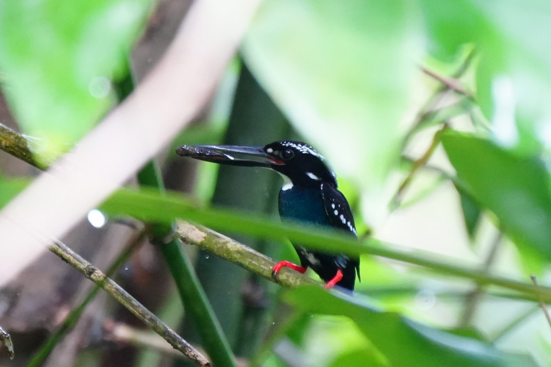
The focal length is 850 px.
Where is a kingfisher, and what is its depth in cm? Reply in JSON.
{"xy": [297, 199], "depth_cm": 35.0}
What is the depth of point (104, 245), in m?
0.373
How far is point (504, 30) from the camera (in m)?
0.168
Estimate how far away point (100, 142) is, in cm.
17.5
